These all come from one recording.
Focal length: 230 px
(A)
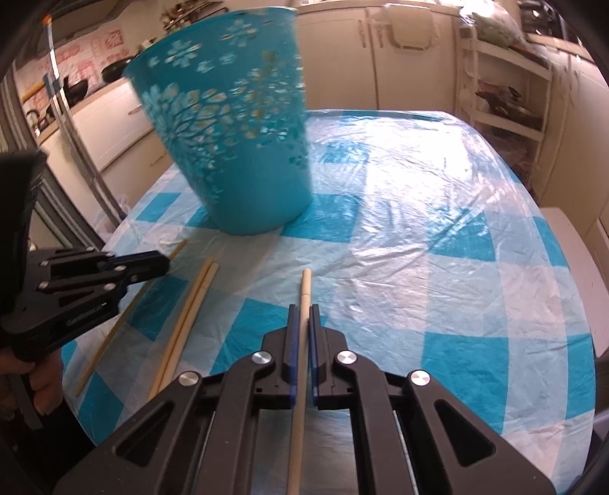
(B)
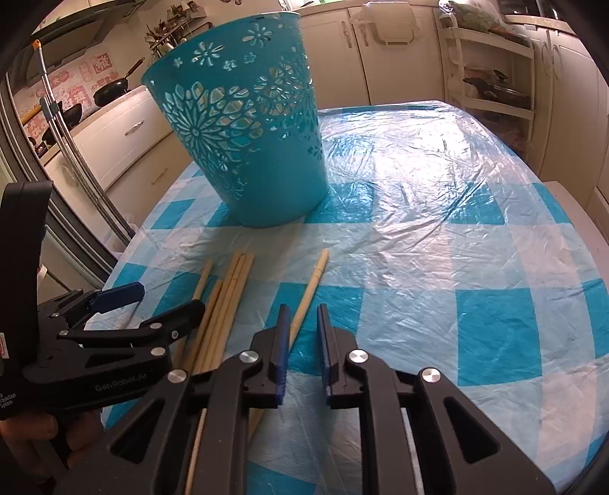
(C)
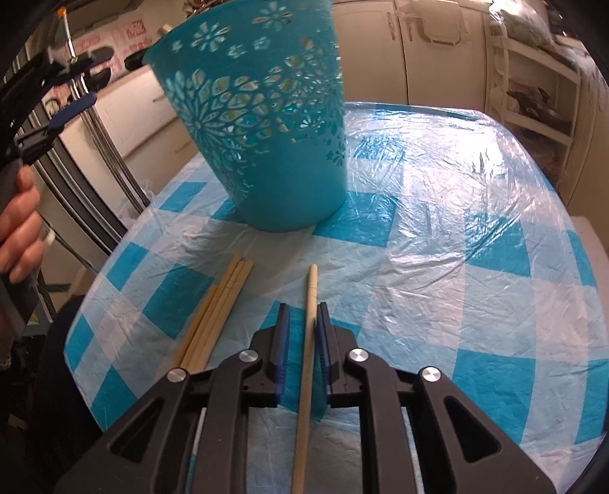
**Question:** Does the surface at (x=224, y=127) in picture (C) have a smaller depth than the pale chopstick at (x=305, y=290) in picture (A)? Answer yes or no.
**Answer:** yes

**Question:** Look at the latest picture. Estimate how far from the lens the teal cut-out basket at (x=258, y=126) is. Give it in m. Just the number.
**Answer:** 0.108

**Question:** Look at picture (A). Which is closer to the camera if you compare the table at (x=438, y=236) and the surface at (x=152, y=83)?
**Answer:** surface at (x=152, y=83)

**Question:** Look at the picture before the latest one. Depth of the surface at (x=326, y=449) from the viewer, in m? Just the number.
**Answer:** 0.080

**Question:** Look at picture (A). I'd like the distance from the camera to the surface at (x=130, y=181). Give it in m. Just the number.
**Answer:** 0.907

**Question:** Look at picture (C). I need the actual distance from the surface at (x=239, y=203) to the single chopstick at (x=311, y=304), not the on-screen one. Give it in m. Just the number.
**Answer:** 0.095

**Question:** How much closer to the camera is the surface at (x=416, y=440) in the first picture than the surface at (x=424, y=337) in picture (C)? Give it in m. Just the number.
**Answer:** 0.058

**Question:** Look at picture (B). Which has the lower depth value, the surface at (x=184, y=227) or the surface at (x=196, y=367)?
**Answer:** surface at (x=196, y=367)

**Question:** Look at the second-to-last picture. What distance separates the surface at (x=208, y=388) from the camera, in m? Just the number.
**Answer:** 0.068

